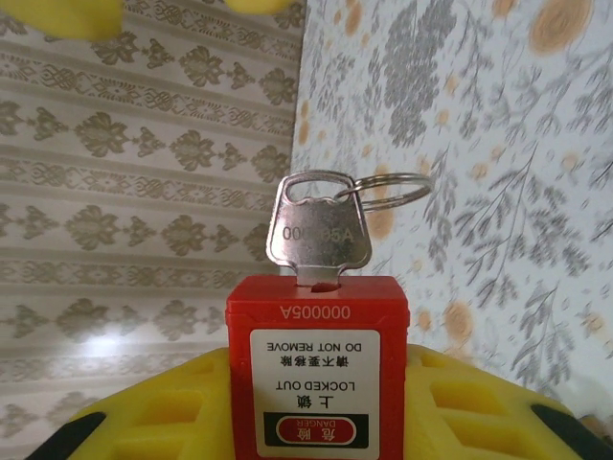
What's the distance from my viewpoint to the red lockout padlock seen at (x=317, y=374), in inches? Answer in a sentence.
The red lockout padlock seen at (x=317, y=374) has a depth from the camera of 3.0 inches.
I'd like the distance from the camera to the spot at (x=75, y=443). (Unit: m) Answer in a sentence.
The camera is separated from the spot at (x=75, y=443) by 0.057 metres.
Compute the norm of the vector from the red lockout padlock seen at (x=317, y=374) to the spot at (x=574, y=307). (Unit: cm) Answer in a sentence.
The red lockout padlock seen at (x=317, y=374) and the spot at (x=574, y=307) are 21.2 centimetres apart.
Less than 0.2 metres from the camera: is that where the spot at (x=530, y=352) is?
Nope.
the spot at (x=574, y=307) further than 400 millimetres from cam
Nope.
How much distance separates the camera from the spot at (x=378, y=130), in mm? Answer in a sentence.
From the lens, the spot at (x=378, y=130) is about 419 millimetres away.
